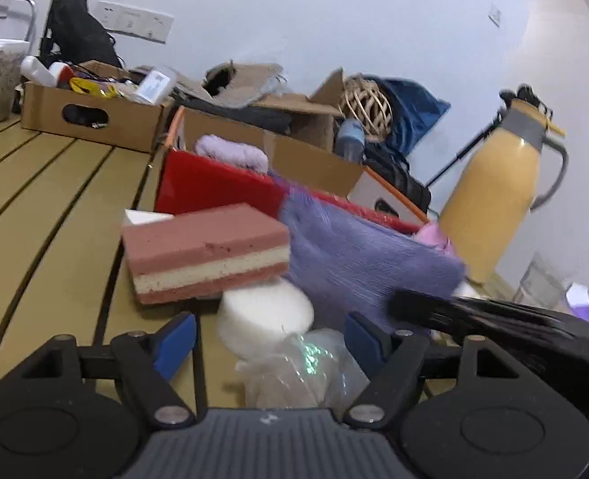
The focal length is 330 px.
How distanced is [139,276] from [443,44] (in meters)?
1.37

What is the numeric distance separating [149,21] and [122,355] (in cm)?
105.3

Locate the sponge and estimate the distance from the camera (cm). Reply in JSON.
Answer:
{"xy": [207, 248], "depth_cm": 18.6}

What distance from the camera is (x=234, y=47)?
900 millimetres

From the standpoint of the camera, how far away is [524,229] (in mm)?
1991

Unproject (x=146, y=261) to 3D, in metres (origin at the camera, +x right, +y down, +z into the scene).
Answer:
(-0.080, 0.012, 0.168)

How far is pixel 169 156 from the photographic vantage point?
0.27m

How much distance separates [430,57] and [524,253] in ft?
5.26

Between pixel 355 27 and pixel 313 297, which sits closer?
pixel 313 297

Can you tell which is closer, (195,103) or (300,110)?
(195,103)

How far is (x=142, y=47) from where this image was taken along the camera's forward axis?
815mm

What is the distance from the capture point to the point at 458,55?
3.597 ft

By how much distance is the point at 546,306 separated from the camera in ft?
1.31

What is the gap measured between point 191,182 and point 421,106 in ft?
3.09

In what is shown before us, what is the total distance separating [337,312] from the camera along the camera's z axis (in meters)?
0.22

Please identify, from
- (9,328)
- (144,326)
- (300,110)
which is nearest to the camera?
(9,328)

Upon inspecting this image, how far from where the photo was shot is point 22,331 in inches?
5.31

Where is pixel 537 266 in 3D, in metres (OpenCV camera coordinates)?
(0.376, 0.043, 0.414)
